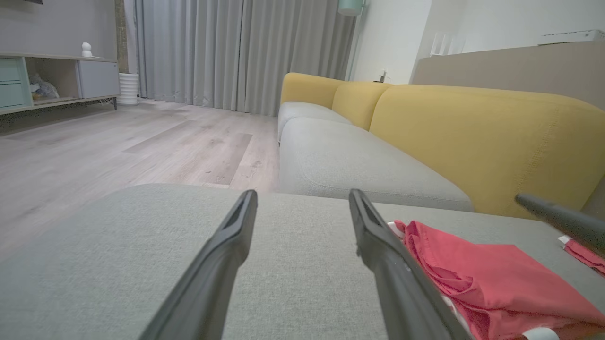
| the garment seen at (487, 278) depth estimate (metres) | 0.2 |
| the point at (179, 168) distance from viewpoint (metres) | 1.3 |
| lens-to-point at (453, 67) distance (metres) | 1.3 |
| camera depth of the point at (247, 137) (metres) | 2.2 |
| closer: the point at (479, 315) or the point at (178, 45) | point at (479, 315) |
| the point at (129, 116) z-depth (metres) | 2.3 |
